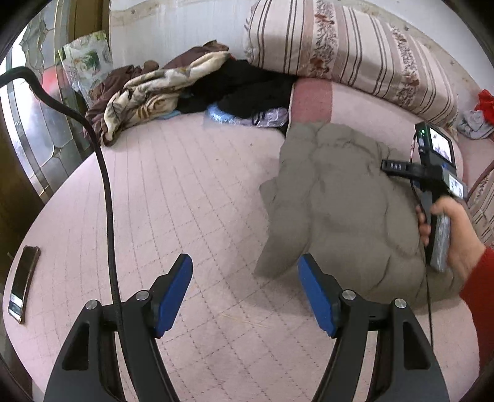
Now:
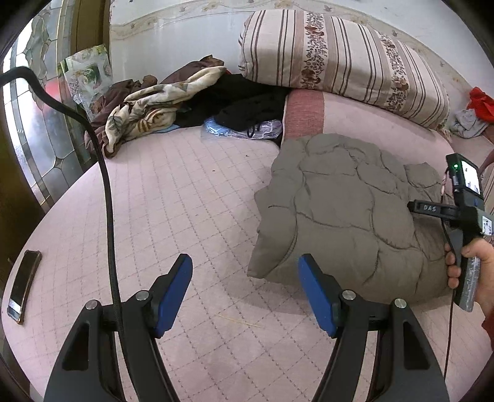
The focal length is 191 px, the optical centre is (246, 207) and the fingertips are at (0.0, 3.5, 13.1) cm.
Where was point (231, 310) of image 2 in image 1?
[235, 309]
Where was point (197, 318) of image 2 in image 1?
[200, 318]
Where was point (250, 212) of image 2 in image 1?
[255, 205]
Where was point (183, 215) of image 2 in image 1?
[185, 207]
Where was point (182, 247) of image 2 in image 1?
[184, 242]
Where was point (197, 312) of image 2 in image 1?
[200, 311]
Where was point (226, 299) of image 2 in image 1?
[230, 298]
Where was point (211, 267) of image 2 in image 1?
[214, 263]
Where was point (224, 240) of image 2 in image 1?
[228, 235]
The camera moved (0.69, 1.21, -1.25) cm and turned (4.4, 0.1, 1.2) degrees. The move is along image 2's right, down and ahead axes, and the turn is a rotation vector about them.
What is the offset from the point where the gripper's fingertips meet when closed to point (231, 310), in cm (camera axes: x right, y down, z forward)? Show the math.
In image 1: (235, 309)
Lens distortion: large, but it has little effect on this depth
Without the rotation = (235, 309) rotated by (-4.4, -0.1, -1.2) degrees = (237, 329)
Shift in y = 329 - 310 = 19 px
Pixels from centre = 329 - 207 = 122 px
Depth = (focal length * move down - pixels from centre * move ahead) / shift = (191 * 1.21 - 122 * (-1.25)) / 19 = (231.11 - (-152.5)) / 19 = 383.61 / 19 = 20.2 cm
Right of the camera: about -1.7 cm
Down from the camera: about 12.2 cm
Offset = (right, down, depth) - fingertips = (-1.7, 12.2, 20.2) - (0.0, 3.5, 13.1) = (-1.7, 8.7, 7.1) cm
Between the fingers? no
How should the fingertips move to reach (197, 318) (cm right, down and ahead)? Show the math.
In image 1: (200, 318)
Lens distortion: large, but it has little effect on this depth
Without the rotation = (200, 318) rotated by (-4.4, -0.1, -1.2) degrees = (200, 340)
Shift in y = 340 - 318 = 22 px
Pixels from centre = 340 - 207 = 133 px
Depth = (focal length * move down - pixels from centre * move ahead) / shift = (191 * 1.21 - 133 * (-1.25)) / 22 = (231.11 - (-166.25)) / 22 = 397.36 / 22 = 18.1 cm
Right of the camera: about -5.4 cm
Down from the camera: about 12.4 cm
Offset = (right, down, depth) - fingertips = (-5.4, 12.4, 18.1) - (0.0, 3.5, 13.1) = (-5.4, 8.9, 5.0) cm
Between the fingers? no
